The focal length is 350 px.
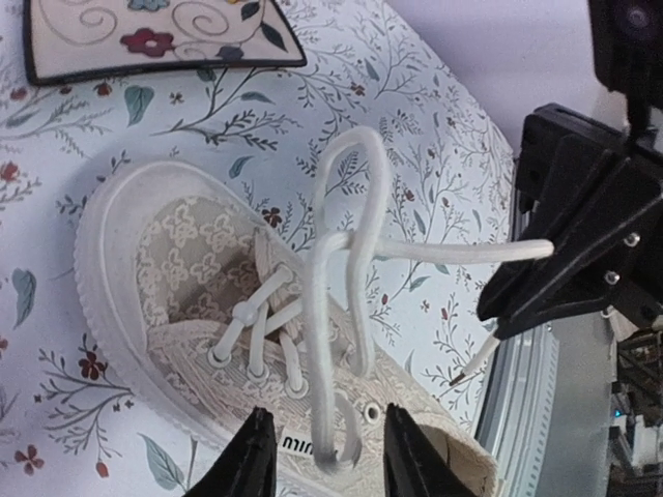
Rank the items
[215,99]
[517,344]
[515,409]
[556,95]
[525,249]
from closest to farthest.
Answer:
[525,249]
[215,99]
[515,409]
[517,344]
[556,95]

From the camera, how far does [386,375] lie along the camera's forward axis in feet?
0.490

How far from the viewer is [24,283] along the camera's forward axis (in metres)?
0.123

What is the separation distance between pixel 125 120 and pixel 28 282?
0.354ft

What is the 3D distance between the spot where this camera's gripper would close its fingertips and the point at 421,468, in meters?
0.037

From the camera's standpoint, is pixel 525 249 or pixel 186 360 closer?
pixel 525 249

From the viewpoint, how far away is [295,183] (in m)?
0.238

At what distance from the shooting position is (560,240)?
0.316ft

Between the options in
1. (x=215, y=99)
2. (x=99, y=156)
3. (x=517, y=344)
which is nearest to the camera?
(x=99, y=156)

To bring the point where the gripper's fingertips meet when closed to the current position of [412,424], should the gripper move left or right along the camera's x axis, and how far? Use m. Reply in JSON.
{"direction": "right", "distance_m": 0.020}

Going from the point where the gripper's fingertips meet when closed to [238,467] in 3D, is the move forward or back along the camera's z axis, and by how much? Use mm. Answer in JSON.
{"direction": "back", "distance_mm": 31}

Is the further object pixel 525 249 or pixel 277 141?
pixel 277 141

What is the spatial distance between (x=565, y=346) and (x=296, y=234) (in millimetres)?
453

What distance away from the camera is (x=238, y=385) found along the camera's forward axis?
0.122m

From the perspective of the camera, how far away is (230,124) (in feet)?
0.727

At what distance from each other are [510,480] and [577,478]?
0.258m

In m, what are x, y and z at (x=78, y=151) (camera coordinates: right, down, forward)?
(-0.138, -0.051, 0.156)

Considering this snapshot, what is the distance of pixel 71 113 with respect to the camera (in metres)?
0.158

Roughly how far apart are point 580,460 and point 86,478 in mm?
628

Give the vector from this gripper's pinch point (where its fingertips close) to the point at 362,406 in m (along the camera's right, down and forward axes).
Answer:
(0.013, 0.013, 0.036)

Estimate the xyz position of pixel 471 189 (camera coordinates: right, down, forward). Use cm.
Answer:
(16.7, -6.3, 38.7)

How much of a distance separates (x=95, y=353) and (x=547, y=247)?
18.6cm

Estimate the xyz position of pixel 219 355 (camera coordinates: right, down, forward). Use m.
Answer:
(-0.041, 0.042, 0.123)

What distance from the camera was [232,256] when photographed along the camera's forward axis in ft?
0.502

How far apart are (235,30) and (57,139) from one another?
0.163 metres

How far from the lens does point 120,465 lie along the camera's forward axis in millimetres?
123

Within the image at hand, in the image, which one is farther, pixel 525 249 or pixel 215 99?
pixel 215 99
